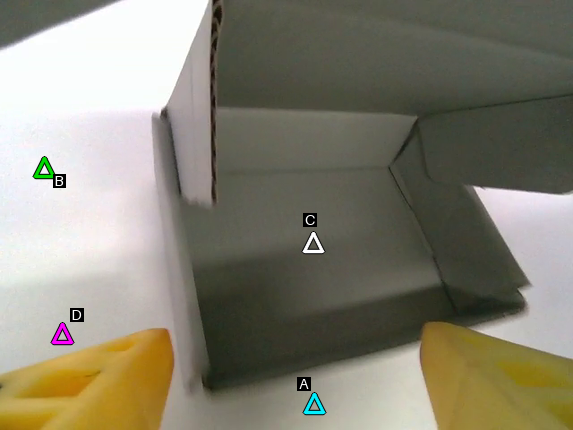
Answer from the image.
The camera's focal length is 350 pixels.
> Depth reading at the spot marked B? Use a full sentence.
The distance from the camera to the spot marked B comes out to 16.4 cm.
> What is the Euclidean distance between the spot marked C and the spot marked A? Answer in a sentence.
The vector from the spot marked C to the spot marked A has a length of 7.6 cm.
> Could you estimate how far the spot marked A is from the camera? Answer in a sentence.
From the viewpoint of this photo, the spot marked A is 14.5 cm away.
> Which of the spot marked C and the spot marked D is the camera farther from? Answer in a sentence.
Between the spot marked C and the spot marked D, the object deeper in the scene is the spot marked C.
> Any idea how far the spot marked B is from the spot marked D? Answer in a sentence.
distance from the spot marked B to the spot marked D is roughly 8.0 cm
